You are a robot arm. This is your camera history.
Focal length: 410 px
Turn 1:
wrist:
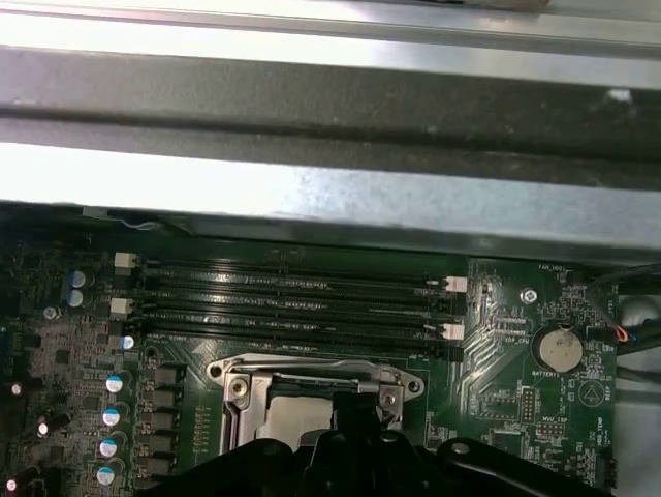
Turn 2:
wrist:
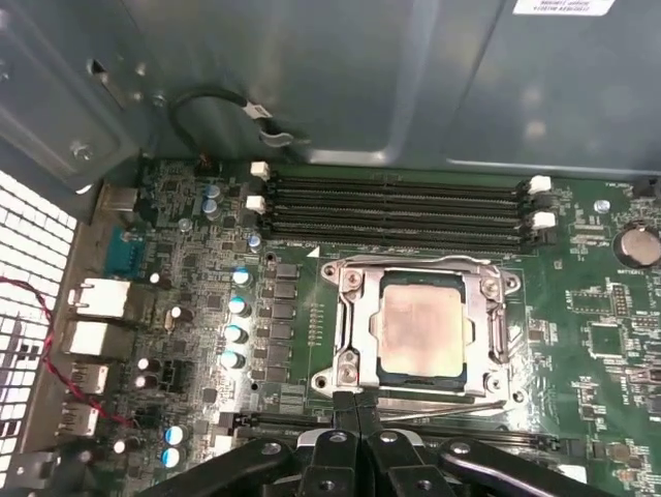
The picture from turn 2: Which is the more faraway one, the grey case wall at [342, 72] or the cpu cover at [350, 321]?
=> cpu cover
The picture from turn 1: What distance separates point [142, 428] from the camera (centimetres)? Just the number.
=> 19.2
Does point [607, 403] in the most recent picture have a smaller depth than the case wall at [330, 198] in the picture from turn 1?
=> No.
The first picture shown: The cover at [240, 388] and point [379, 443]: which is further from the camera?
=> cover at [240, 388]
